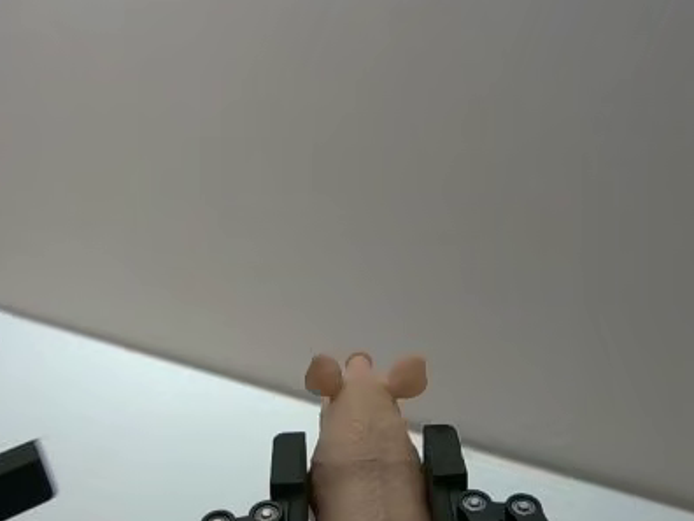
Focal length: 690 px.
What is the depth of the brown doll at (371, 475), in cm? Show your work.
Actual span ~ 2.4 cm
Opposite edges: (312, 480), (421, 472)
Apparent span = sqrt((421 - 312)**2 + (480 - 472)**2) = 109 px
Depth = focal length * actual span / apparent span = 690 * 2.4 / 109 = 15.2 cm
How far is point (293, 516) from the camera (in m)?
0.145
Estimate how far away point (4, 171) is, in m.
0.728
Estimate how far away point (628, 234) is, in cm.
43.6
